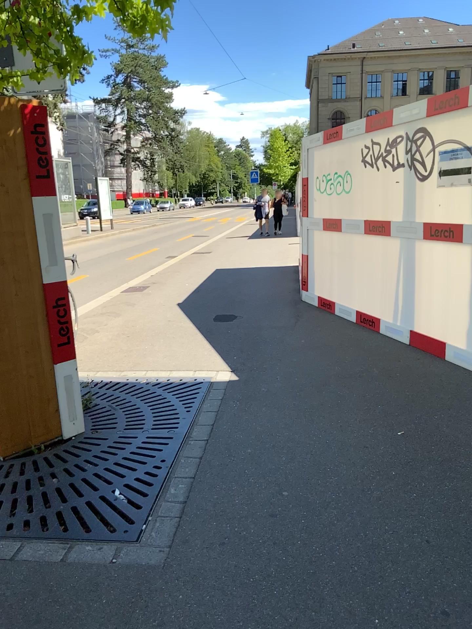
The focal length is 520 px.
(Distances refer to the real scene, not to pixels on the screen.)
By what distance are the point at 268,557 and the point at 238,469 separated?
0.73 metres

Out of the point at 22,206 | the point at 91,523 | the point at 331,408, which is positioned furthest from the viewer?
the point at 331,408

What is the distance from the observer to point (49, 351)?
3.20 m

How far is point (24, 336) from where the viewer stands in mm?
3047

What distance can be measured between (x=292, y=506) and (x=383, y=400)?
1422 mm

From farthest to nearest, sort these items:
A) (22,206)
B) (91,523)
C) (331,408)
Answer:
(331,408), (22,206), (91,523)

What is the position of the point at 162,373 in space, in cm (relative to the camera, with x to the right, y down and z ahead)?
(-63, 51, 441)

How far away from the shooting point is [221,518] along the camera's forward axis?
7.78 ft

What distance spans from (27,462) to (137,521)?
100 centimetres

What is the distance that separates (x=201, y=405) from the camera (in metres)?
3.76

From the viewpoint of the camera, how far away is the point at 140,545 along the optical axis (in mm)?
2225

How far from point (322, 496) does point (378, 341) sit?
2694 mm

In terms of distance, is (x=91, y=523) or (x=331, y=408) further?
(x=331, y=408)

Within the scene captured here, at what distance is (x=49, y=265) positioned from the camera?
3.12 m

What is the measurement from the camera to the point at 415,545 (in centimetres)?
213

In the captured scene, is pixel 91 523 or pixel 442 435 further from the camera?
pixel 442 435

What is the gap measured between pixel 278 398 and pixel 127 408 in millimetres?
1088

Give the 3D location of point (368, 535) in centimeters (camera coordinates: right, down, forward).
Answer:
(55, 94, 220)

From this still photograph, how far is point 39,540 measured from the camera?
7.57ft

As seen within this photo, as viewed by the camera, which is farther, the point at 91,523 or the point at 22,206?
the point at 22,206

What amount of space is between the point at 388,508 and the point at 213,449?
1.06 m

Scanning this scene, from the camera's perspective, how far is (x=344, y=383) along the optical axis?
156 inches

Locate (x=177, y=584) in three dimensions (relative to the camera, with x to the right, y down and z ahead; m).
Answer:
(-0.23, 1.03, 1.98)
